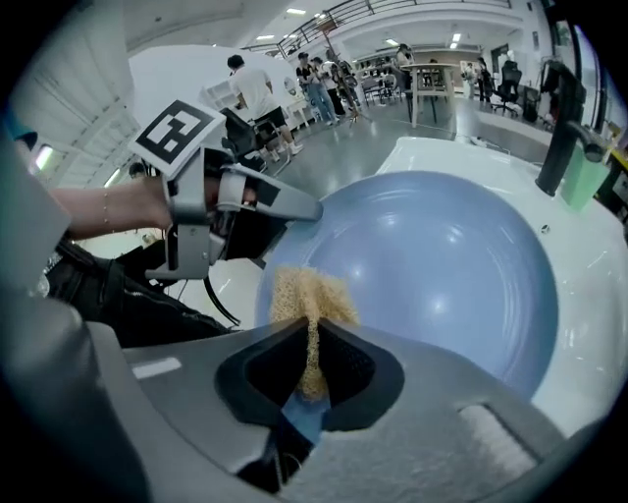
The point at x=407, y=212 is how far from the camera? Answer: 145mm
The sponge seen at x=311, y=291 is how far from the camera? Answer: 110mm
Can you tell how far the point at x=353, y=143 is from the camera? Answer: 1552mm
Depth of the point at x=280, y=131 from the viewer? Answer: 1706mm
